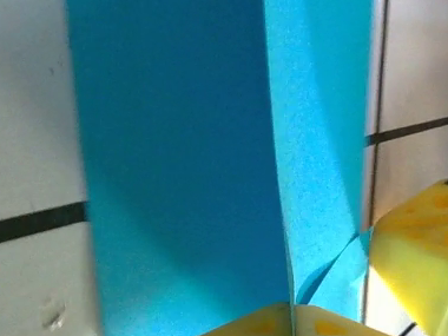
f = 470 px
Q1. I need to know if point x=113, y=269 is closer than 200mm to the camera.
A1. yes

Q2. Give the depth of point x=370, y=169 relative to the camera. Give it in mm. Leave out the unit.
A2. 164

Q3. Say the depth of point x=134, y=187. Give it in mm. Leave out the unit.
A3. 97

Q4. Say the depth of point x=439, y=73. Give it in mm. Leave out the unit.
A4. 194

